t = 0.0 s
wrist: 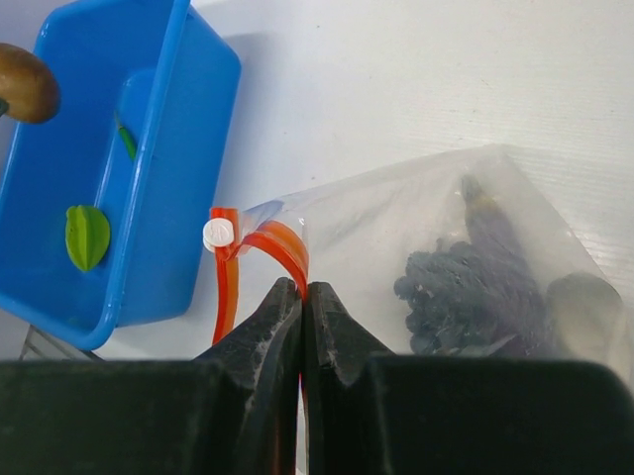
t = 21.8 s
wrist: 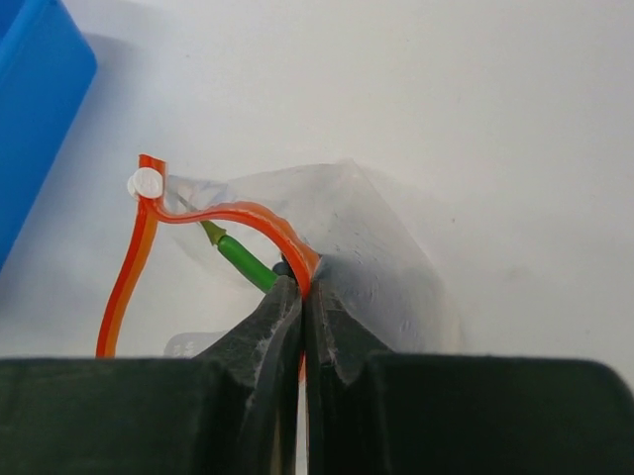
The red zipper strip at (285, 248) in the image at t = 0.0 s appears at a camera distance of 14.3 cm.
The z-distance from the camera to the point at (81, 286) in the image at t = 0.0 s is 58.5 cm.
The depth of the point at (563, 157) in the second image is 40.9 cm.
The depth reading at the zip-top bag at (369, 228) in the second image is 40.2 cm.
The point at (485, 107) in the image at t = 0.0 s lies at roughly 36.3 cm from the camera.
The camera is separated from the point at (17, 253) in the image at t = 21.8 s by 43.9 cm.
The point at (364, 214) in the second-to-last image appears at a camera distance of 41.6 cm.
